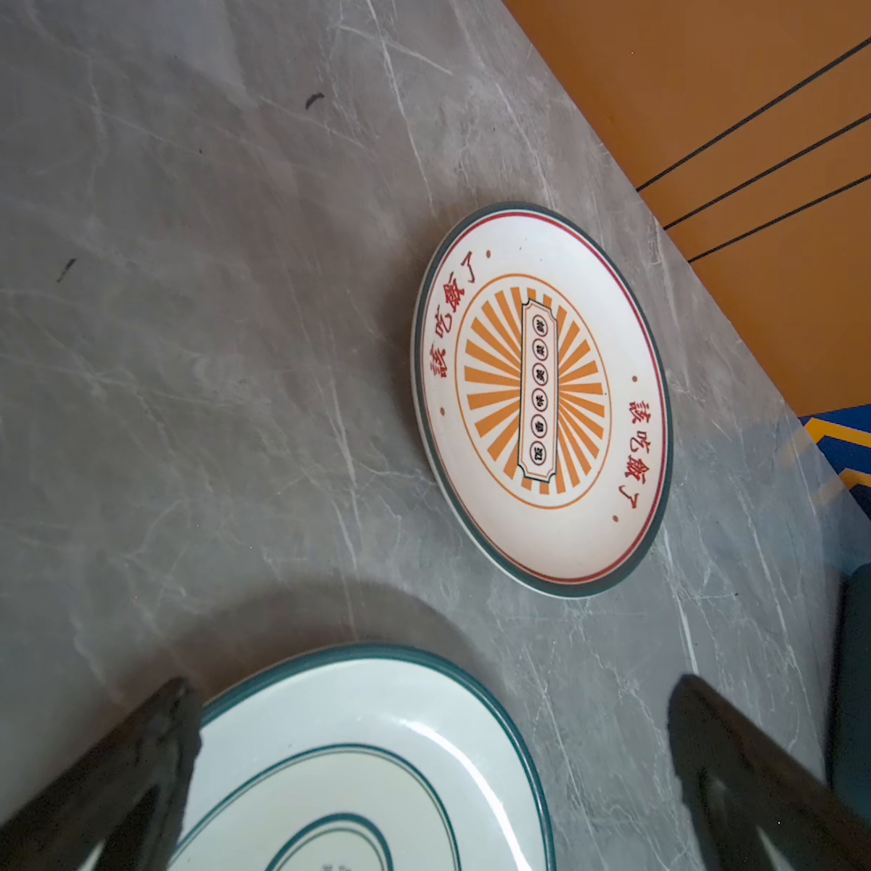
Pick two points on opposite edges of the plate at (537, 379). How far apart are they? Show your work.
True span ≈ 17.7 cm
Edge pixels: (502, 205), (580, 595)
Span in pixels = sqrt((580 - 502)^2 + (595 - 205)^2) = 398 px
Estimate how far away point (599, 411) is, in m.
0.28
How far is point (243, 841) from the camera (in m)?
0.14
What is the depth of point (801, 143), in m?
0.31
